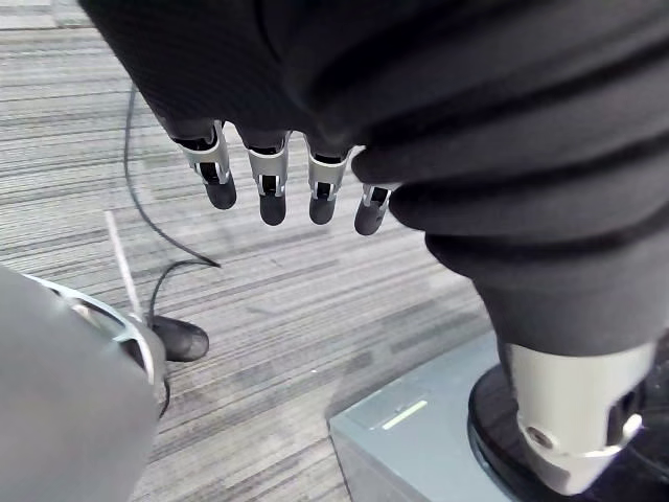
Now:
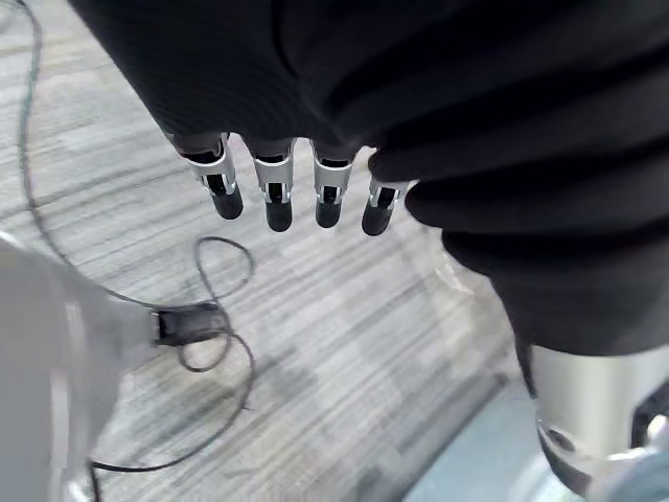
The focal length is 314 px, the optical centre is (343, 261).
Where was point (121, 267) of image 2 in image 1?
hidden
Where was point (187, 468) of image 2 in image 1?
[192, 273]
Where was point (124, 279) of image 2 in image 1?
hidden
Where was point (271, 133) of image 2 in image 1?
on the gripper
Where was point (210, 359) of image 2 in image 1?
hidden
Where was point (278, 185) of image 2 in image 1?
on the gripper
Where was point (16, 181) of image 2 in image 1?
out of view
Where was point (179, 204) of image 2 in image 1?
hidden
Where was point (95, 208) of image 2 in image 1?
hidden
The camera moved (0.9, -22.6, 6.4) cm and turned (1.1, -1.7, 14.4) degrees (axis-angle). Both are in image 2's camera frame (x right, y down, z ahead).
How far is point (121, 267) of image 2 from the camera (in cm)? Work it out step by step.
In image 1: hidden, so can't triangulate
Estimated depth ≈ 51.6 cm
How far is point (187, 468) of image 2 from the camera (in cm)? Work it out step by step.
In image 1: (192, 273)
Lens distortion: small
With the camera's turn undone = (192, 273) rotated by (-1.1, 1.7, -14.4) degrees = (211, 314)
Shift in y = 314 - 468 = -154 px
Pixels from centre = 314 - 261 = 53 px
Depth = (focal length · move down - pixels from centre · move ahead) / shift = (314 · (-22.6) - 53 · 6.4) / (-154) = (-7096.4 - 339.2) / (-154) = -7435.6 / (-154) = 48.3 cm
